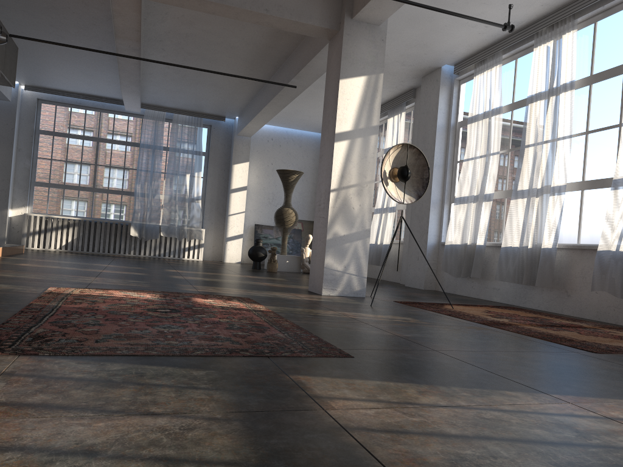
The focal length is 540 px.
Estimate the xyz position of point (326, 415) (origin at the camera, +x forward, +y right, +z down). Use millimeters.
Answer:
(1840, -27, 580)

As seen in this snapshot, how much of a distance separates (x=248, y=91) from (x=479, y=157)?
583cm

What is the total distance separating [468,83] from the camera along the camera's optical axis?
9335mm

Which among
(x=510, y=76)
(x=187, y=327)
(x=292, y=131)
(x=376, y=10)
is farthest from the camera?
(x=292, y=131)

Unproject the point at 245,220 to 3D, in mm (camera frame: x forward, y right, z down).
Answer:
(15269, -2522, -705)

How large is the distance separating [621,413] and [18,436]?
213 centimetres

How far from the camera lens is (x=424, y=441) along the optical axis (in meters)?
1.66

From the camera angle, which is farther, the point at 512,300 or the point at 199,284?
the point at 512,300

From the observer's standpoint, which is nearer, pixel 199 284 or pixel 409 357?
pixel 409 357

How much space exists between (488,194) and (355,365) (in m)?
6.14

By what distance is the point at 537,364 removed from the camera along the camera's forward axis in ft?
10.2

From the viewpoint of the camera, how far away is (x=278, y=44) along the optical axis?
9.11 m

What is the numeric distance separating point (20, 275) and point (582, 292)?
6.52 m

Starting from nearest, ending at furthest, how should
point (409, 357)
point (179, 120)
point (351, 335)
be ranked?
point (409, 357) → point (351, 335) → point (179, 120)

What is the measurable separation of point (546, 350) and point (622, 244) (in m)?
2.71

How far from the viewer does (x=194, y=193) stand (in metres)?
14.4

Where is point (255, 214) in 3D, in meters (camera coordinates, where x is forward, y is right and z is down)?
(15.37, -2.24, -0.88)

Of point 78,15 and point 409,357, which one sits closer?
point 409,357

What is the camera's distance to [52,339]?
270cm

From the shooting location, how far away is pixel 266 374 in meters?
2.35

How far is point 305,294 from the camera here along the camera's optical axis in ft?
21.8

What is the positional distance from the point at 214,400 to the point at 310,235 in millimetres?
10269

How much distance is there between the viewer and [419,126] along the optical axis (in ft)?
33.3
